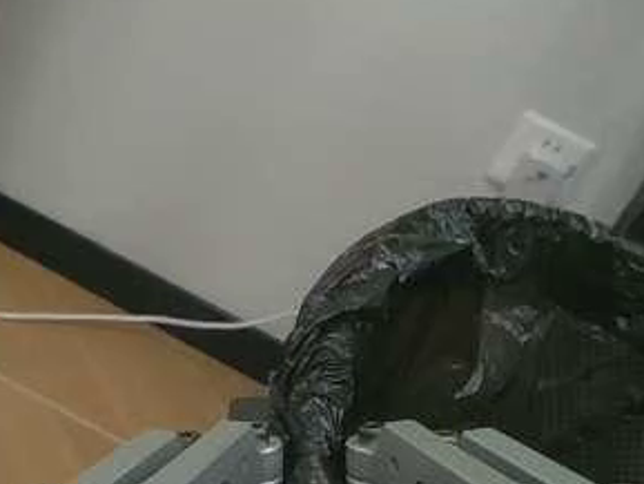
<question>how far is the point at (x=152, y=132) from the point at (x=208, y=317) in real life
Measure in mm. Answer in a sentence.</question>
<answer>They're about 231mm apart.</answer>
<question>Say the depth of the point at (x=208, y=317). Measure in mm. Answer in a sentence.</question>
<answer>The depth is 1052mm.</answer>
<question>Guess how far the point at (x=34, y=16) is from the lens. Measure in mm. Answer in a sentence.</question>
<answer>I'd say 966mm.</answer>
